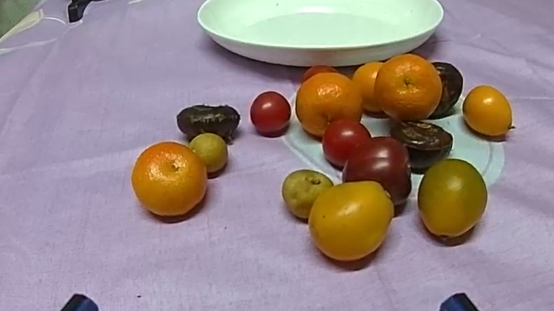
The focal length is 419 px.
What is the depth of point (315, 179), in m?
0.217
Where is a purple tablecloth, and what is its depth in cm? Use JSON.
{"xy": [200, 290], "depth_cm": 19.6}
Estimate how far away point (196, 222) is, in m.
0.232
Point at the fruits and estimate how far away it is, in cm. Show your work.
Position in the image: (336, 141)
Endpoints: (325, 157), (359, 122)
Size in the image = sqrt((359 - 325)^2 + (157 - 122)^2) = 49 px
True size: about 2.9 cm
Depth = focal length * true size / size in the image = 419 * 2.9 / 49 = 24.8 cm
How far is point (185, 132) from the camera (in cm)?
27.4
